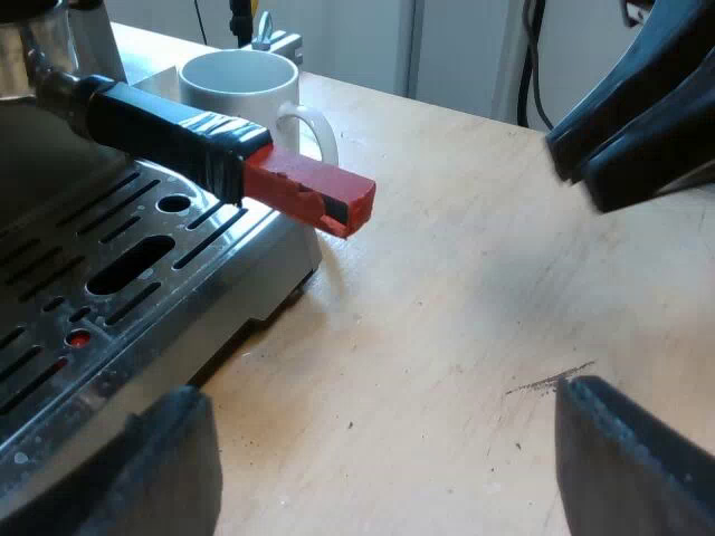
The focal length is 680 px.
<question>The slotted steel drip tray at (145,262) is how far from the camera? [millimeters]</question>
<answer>367 mm.</answer>
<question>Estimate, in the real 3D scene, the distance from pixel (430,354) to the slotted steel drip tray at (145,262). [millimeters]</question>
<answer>167 mm.</answer>
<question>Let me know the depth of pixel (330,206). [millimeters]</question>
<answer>238 mm.</answer>
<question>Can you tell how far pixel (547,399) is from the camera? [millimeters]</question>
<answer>370 mm.</answer>
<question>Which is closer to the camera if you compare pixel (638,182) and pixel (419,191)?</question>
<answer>Pixel (638,182).</answer>
